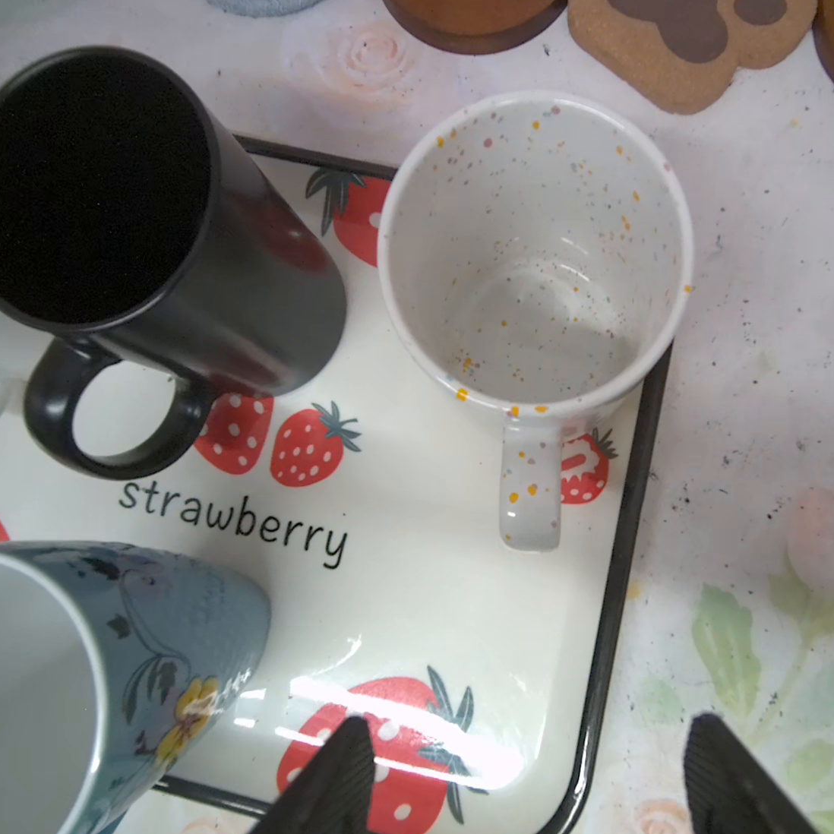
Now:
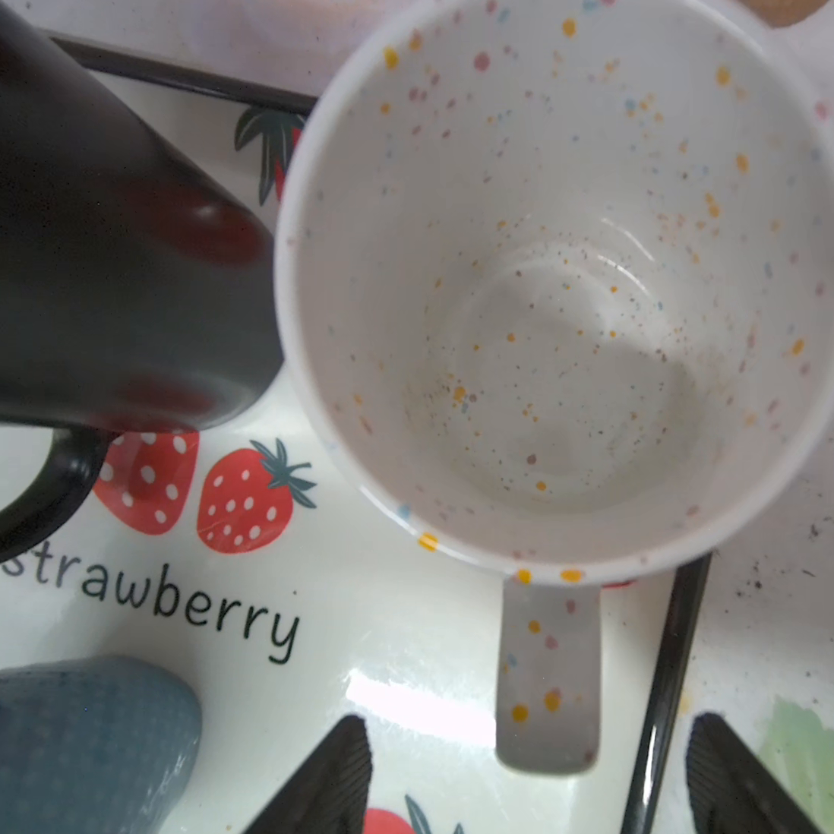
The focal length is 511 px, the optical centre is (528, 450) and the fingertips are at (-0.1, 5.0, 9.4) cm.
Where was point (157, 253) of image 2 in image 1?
[268, 258]
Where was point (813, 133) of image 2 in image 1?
[663, 178]
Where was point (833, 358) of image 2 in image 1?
[678, 294]
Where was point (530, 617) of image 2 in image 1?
[519, 449]
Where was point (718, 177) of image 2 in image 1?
[626, 206]
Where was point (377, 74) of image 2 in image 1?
[432, 150]
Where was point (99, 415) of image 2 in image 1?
[216, 372]
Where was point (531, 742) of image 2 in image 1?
[520, 518]
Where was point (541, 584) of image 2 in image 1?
[524, 416]
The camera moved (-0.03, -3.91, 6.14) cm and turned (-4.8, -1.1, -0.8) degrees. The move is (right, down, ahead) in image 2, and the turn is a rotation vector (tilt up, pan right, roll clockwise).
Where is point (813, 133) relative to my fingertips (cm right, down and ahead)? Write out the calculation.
Same point in image 1: (663, 178)
Lens distortion: small
Corrected for the turn = (663, 178) rotated by (4.8, 1.1, 0.8) degrees = (685, 121)
Parallax in x = 685 − 813 = -128 px
Pixels from centre = 685 − 528 = 157 px
Depth = (focal length × move right − pixels from centre × move ahead) / parallax = (511 × (-0.03) − 157 × 6.14) / (-128) = (-15.33 − 963.98) / (-128) = -979.31 / (-128) = 7.7 cm
Right of the camera ≈ 4.3 cm
Down from the camera ≈ -4.5 cm
From the fingertips = (right, down, depth) − fingertips = (4.3, -4.5, 7.7) − (-0.1, 5.0, 9.4) = (4.4, -9.5, -1.7) cm
Between the fingers? no
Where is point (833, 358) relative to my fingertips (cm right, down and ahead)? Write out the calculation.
Same point in image 1: (678, 294)
Lens distortion: small
Corrected for the turn = (678, 294) rotated by (4.8, 1.1, 0.8) degrees = (696, 247)
Parallax in x = 696 − 833 = -137 px
Pixels from centre = 696 − 528 = 168 px
Depth = (focal length × move right − pixels from centre × move ahead) / parallax = (511 × (-0.03) − 168 × 6.14) / (-137) = (-15.33 − 1031.52) / (-137) = -1046.85 / (-137) = 7.6 cm
Right of the camera = (x − centre x) × depth / focal length = (833 − 528) × 7.6 / 511 = 4.5 cm
Down from the camera = (y − centre y) × depth / focal length = (358 − 450) × 7.6 / 511 = -1.4 cm
From the fingertips = (right, down, depth) − fingertips = (4.5, -1.4, 7.6) − (-0.1, 5.0, 9.4) = (4.6, -6.4, -1.8) cm
Between the fingers? no
